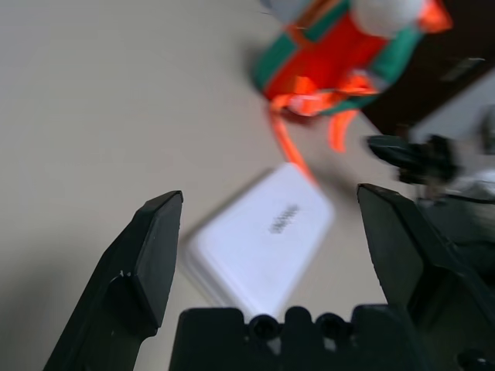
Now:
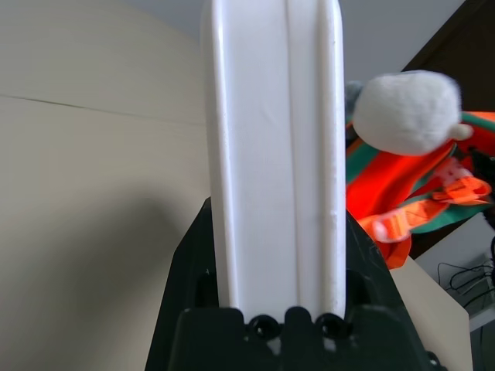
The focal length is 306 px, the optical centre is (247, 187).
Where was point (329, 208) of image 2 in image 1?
moved
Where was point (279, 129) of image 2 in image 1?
out of view
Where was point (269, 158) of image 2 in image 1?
out of view
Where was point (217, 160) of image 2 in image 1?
moved
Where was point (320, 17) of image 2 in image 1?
out of view
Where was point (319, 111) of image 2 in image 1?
out of view
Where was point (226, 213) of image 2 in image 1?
moved
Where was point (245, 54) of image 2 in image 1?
out of view
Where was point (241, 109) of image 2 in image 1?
out of view
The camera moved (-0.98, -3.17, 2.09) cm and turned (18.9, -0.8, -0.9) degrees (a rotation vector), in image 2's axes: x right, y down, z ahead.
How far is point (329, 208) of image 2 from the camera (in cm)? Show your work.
Match in image 1: it moved, so can't triangulate
Depth by eye ≈ 6.3 cm
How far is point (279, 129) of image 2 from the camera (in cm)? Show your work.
Match in image 1: out of view, so can't triangulate
Depth by eye ≈ 6.1 cm
